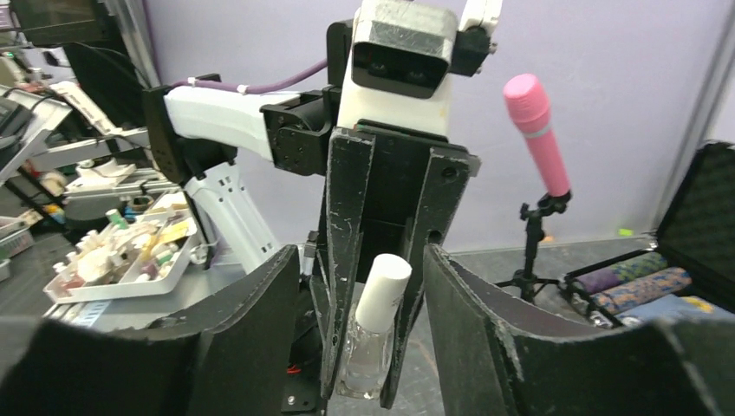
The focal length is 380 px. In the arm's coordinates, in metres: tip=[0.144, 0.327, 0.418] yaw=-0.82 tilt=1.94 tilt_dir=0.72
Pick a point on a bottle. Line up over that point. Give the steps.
Bottle: at (368, 337)
Where the gripper would land: (364, 274)
Gap right in the picture ≈ 0.000 m
Gap up in the picture ≈ -0.011 m
Picture right, in the arm's axes = (cos(yaw), sin(yaw)) = (cos(-0.82), sin(-0.82)) = (0.682, -0.731)
Picture up, in the arm's axes = (-sin(yaw), cos(yaw)) = (0.731, 0.682)
Move = gap right × picture right + gap up × picture up = 0.000 × (0.682, -0.731) + (-0.011) × (0.731, 0.682) = (-0.008, -0.008) m
Target = tip + move = (0.144, 0.327) + (-0.008, -0.008) = (0.136, 0.319) m
Distance to move = √((-0.008)² + (-0.008)²) = 0.011 m
Already lined up (within 0.02 m)? 0.011 < 0.02, so yes
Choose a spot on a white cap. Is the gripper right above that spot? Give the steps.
White cap: at (379, 302)
Where the gripper would land: (364, 274)
Gap right in the picture ≈ 0.005 m
Gap up in the picture ≈ -0.010 m
Picture right, in the arm's axes = (cos(yaw), sin(yaw)) = (cos(-0.82), sin(-0.82)) = (0.682, -0.731)
Picture up, in the arm's axes = (-sin(yaw), cos(yaw)) = (0.731, 0.682)
Move = gap right × picture right + gap up × picture up = 0.005 × (0.682, -0.731) + (-0.010) × (0.731, 0.682) = (-0.004, -0.010) m
Target = tip + move = (0.144, 0.327) + (-0.004, -0.010) = (0.140, 0.317) m
Distance to move = √((-0.004)² + (-0.010)²) = 0.011 m
Lined up (within 0.02 m)? 0.011 < 0.02, so yes
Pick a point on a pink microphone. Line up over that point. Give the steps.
Pink microphone: at (527, 100)
Where the gripper would land: (364, 274)
Gap right in the picture ≈ 0.178 m
Gap up in the picture ≈ 0.293 m
Picture right, in the arm's axes = (cos(yaw), sin(yaw)) = (cos(-0.82), sin(-0.82)) = (0.682, -0.731)
Picture up, in the arm's axes = (-sin(yaw), cos(yaw)) = (0.731, 0.682)
Move = gap right × picture right + gap up × picture up = 0.178 × (0.682, -0.731) + 0.293 × (0.731, 0.682) = (0.336, 0.070) m
Target = tip + move = (0.144, 0.327) + (0.336, 0.070) = (0.480, 0.397) m
Distance to move = √(0.336² + 0.070²) = 0.343 m
Already lined up (within 0.02 m)? 0.343 ≥ 0.02, so no
